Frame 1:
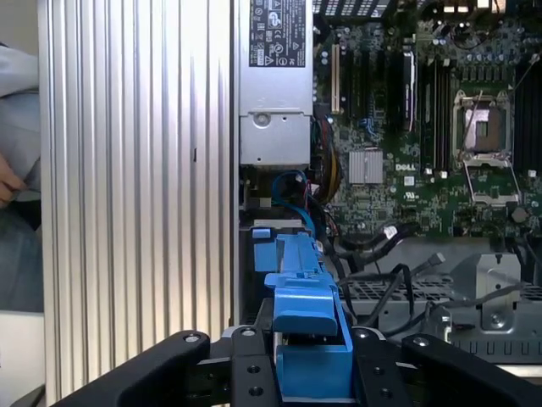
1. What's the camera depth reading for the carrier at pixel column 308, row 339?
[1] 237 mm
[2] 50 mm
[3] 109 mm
[3]
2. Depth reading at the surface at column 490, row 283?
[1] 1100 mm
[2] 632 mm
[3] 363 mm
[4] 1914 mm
[3]
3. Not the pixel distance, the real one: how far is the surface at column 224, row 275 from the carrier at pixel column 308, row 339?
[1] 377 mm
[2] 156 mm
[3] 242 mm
[1]
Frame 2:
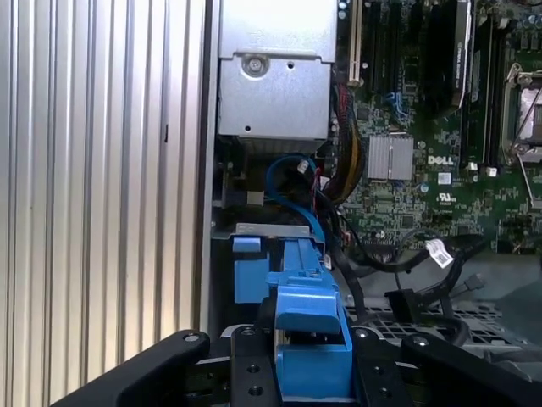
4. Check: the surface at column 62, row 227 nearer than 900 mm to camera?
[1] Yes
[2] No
[1]
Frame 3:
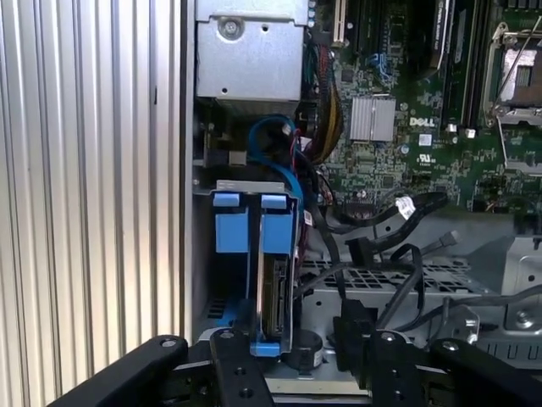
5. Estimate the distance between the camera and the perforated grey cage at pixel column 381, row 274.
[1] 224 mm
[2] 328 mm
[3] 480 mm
[2]
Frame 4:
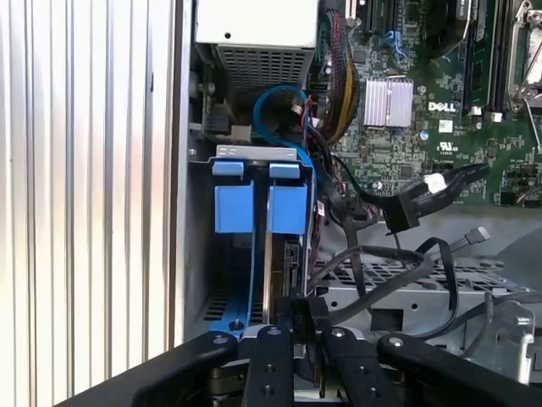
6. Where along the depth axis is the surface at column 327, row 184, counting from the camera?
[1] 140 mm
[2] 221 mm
[2]
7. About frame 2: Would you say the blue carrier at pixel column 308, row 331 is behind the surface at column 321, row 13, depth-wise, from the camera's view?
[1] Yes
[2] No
[2]
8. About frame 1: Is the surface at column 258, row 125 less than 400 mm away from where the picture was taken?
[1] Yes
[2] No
[1]
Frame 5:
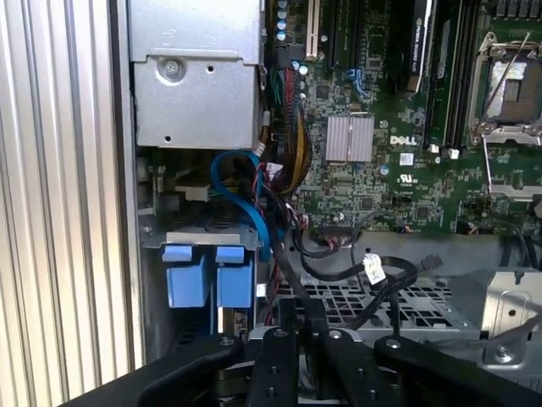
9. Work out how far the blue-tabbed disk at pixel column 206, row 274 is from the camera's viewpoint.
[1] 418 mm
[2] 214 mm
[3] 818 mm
[2]
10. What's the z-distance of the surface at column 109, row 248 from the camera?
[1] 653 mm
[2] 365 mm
[2]
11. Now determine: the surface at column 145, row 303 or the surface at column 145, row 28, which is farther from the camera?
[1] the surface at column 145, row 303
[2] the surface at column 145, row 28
[1]
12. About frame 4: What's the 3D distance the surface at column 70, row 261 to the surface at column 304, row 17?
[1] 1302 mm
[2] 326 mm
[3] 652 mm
[2]
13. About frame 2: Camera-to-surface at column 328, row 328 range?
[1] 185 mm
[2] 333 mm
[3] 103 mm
[3]
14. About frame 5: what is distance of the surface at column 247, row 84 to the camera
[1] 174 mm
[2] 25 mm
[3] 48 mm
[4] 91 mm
[1]
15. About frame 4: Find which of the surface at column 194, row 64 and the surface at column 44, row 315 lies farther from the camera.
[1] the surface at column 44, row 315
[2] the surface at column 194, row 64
[1]
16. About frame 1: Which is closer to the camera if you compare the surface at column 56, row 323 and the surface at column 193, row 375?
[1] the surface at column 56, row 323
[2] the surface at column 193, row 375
[2]
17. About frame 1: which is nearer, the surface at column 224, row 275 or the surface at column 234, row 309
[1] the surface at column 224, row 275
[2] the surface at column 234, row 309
[2]
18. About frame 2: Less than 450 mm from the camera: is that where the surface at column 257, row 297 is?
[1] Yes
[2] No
[1]
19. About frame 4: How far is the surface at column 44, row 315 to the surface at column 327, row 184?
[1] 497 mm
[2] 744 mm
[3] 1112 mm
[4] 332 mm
[4]
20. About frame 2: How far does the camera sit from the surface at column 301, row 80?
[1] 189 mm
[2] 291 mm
[1]
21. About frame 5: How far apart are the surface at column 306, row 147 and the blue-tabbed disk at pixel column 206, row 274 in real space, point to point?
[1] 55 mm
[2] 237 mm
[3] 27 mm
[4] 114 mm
[4]
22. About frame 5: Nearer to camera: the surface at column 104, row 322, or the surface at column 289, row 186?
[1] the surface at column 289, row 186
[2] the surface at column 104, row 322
[1]
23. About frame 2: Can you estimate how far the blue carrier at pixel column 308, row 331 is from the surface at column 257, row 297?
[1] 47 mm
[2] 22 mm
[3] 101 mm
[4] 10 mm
[3]
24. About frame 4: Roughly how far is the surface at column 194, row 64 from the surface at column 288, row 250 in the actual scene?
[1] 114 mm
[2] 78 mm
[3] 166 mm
[1]
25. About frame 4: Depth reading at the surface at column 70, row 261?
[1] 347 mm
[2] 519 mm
[1]
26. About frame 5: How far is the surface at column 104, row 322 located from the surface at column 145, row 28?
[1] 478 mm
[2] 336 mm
[2]
